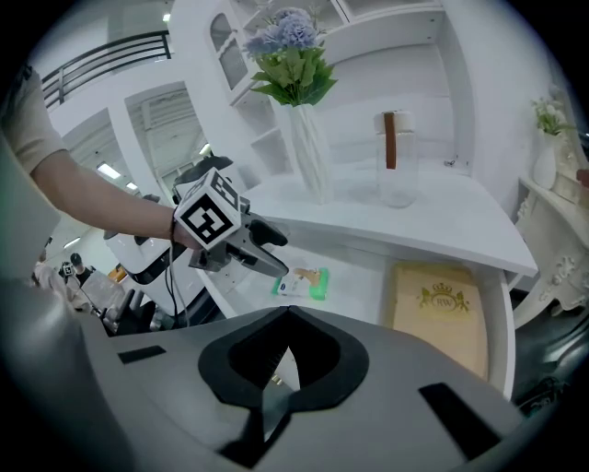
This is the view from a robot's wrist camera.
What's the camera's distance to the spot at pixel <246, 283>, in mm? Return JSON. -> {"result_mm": 362}
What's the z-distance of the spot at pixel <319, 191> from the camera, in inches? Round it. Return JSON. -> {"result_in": 12}
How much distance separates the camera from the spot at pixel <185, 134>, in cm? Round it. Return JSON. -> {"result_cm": 250}
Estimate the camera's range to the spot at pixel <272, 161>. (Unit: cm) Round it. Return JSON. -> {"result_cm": 84}
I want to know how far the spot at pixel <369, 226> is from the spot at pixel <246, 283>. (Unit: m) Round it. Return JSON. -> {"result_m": 0.33}
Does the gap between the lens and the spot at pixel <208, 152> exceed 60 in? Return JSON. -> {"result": true}
